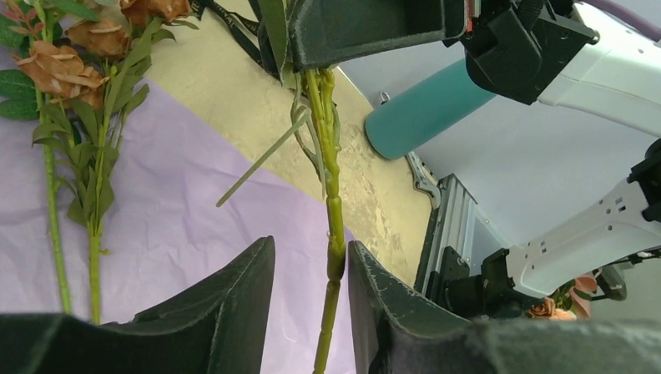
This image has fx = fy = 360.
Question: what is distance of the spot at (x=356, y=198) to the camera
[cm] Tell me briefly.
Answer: The spot at (x=356, y=198) sits about 56.1 centimetres away.

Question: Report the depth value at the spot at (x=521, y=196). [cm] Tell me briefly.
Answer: 78.1 centimetres or so.

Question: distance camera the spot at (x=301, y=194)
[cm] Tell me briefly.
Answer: Around 48.0 centimetres.

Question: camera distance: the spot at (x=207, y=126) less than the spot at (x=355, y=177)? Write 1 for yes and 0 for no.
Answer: 1

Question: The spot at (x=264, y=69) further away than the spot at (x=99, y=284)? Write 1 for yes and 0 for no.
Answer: 1

